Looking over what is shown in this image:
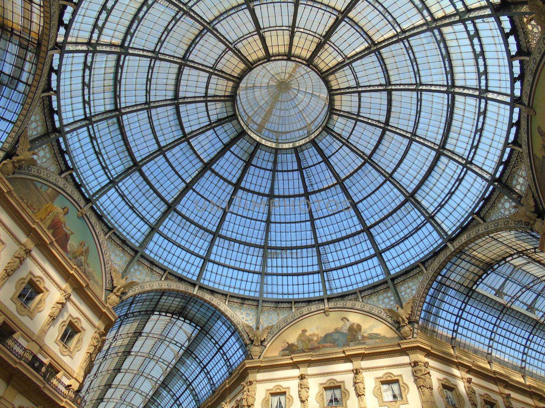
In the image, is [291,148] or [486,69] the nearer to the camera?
[486,69]

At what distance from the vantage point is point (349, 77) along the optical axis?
3344 cm

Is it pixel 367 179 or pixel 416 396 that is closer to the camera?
pixel 416 396

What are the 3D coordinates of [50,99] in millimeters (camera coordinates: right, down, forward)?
(-14216, -6721, 26109)

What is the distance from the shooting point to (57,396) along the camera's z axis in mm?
22938

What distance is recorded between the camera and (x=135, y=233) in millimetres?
34875

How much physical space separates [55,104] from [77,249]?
9.92 metres

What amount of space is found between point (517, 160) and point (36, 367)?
3146 cm

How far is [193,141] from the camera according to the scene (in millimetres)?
35906

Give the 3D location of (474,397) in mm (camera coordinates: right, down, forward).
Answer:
(14942, 14363, 30172)

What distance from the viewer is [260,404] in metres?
30.2

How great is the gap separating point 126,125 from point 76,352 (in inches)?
663

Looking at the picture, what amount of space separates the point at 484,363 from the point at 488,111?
21707mm

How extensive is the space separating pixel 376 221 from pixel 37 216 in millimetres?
27009

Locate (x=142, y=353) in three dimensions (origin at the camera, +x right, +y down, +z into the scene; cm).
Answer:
(-1492, 1719, 4688)

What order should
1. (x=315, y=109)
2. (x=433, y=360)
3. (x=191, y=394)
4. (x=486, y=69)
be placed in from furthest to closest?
(x=191, y=394) → (x=315, y=109) → (x=433, y=360) → (x=486, y=69)

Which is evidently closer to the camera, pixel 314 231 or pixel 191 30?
pixel 191 30

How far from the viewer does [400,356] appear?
30406 millimetres

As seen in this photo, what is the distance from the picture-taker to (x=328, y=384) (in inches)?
1182

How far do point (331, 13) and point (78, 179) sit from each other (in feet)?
71.6

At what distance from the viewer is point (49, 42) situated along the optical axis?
901 inches

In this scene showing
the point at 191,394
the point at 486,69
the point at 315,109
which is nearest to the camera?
the point at 486,69

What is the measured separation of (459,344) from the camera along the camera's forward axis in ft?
118
